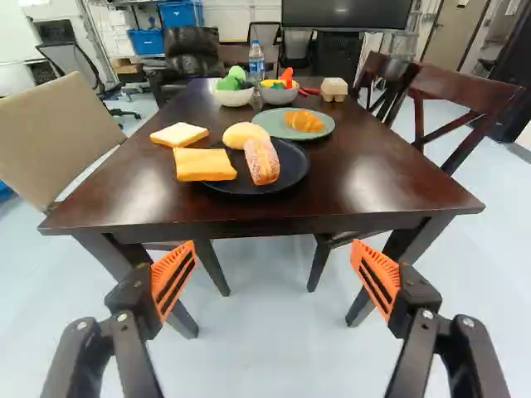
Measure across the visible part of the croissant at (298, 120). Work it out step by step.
Actual size: about 10.4 cm
Edges: (285, 120), (320, 120)
Size in pixels = 320 - 285 = 35 px
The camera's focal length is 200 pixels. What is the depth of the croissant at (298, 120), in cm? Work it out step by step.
Depth = focal length * actual size / size in pixels = 200 * 10.4 / 35 = 59.4 cm
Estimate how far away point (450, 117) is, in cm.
270.8
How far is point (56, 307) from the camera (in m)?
0.816
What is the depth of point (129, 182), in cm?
39.5
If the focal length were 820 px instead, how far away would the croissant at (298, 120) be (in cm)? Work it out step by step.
Depth = focal length * actual size / size in pixels = 820 * 10.4 / 35 = 243.7 cm
